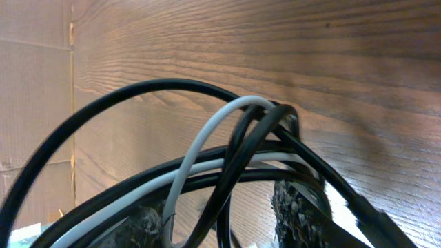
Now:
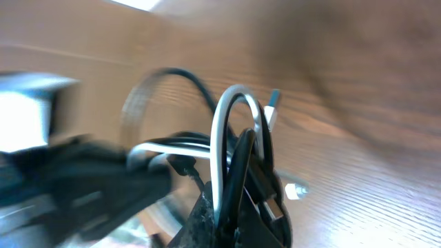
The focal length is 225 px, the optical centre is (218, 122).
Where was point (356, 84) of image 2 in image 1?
[375, 53]
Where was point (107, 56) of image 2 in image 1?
[26, 31]
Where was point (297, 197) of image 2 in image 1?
hidden
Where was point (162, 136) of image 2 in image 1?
hidden
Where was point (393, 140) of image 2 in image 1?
[438, 137]
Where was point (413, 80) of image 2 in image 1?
out of view
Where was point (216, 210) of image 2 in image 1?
moved
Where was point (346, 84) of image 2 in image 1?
[358, 54]
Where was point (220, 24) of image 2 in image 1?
out of view
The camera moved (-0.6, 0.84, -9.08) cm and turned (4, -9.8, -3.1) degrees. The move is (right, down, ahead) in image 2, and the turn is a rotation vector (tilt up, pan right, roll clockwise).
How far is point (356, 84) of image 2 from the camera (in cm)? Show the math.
Match in image 1: (375, 53)
Lens distortion: small
With the camera's turn undone = (375, 53) rotated by (-4, 9.8, 3.1) degrees = (440, 72)
Disparity in x = 440 - 356 = 84 px
Pixels from centre = 440 - 218 = 222 px
Depth = (focal length * move right - pixels from centre * move ahead) / disparity = (225 * (-0.6) - 222 * (-9.08)) / 84 = (-135 - (-2015.76)) / 84 = 1880.76 / 84 = 22.4 cm
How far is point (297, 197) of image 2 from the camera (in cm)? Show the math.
Match in image 1: hidden, so can't triangulate
Depth by eye ≈ 27.5 cm
